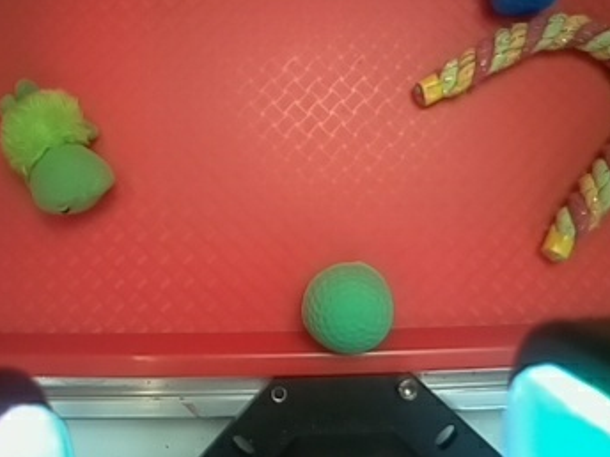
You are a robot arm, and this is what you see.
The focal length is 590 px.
estimated depth of the tray @ (288, 351) = 27.6 centimetres
spatial distance the spot at (151, 133) to the spot at (603, 116) = 23.3 centimetres
camera-to-spot at (474, 100) distance = 29.6 centimetres
